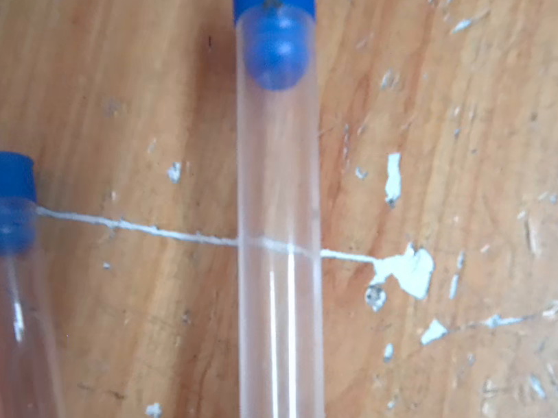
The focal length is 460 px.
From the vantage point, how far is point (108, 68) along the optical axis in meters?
0.124

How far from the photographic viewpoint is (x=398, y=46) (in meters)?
0.113

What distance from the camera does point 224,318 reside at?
0.357 ft

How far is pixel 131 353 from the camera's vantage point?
4.38 inches

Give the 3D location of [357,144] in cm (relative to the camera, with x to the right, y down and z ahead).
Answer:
(1.9, -1.4, 11.1)

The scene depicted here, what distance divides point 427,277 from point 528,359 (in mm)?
27

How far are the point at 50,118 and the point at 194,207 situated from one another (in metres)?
0.045

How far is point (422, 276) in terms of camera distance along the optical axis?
4.07 inches

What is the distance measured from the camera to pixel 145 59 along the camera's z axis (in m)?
0.123

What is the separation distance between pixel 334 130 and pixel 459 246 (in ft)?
0.126

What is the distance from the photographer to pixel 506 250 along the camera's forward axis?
0.333 ft

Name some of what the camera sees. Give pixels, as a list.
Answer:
- stoppered test tube (279, 303)

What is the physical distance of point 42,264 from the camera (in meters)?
0.118

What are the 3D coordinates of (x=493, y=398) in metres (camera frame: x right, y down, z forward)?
(0.048, 0.039, 0.097)

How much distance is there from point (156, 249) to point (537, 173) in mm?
90
